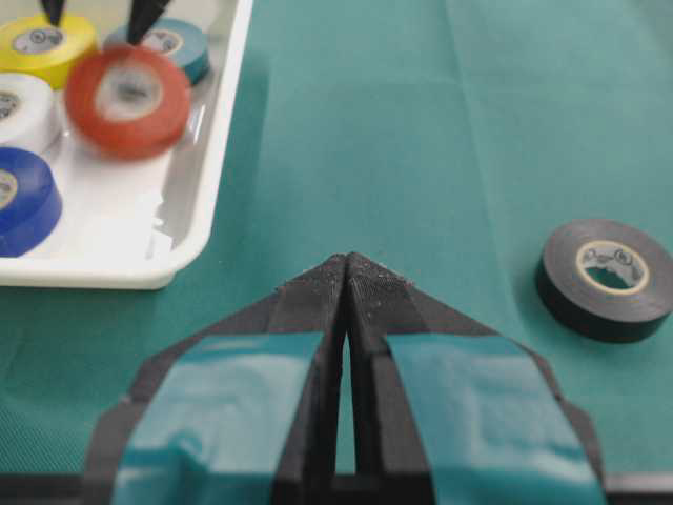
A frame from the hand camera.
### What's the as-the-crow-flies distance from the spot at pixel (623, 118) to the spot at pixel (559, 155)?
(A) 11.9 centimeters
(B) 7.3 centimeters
B

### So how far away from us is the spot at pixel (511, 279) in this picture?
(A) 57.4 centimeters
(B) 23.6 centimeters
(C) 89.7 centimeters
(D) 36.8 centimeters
D

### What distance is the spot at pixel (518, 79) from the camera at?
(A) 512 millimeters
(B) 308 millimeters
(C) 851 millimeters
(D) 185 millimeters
A

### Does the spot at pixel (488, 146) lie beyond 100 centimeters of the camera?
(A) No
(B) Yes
A

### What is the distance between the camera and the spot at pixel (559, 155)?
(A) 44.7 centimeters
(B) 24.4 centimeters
A

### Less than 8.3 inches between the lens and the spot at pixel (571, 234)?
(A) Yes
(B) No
B

